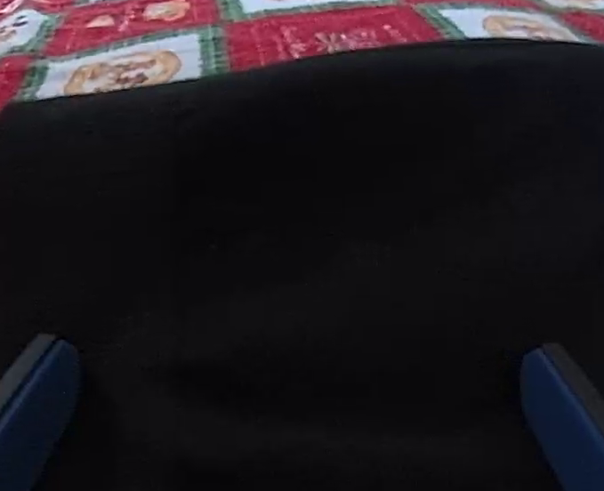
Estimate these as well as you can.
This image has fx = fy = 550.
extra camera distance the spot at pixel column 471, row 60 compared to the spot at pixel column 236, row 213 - 23 mm
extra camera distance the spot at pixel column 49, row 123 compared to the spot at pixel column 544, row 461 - 34 mm
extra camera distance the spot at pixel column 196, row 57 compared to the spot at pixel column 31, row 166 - 100 mm
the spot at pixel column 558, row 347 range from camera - 101 mm
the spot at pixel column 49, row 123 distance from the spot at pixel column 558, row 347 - 133 mm
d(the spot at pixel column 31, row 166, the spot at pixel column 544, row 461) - 136 mm
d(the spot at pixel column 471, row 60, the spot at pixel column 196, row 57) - 128 mm
